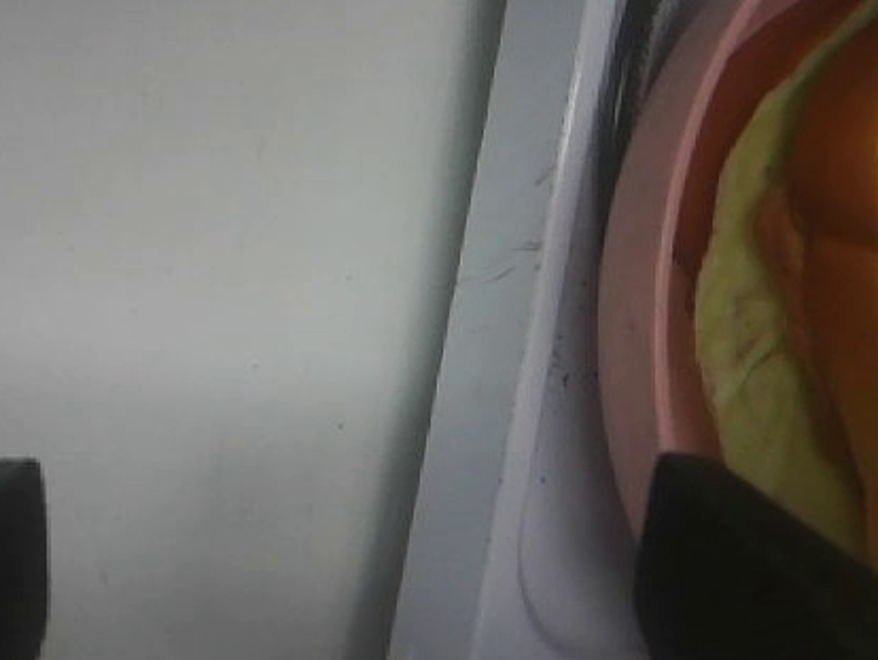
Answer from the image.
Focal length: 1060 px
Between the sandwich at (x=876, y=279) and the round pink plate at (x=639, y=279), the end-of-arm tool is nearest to the round pink plate.
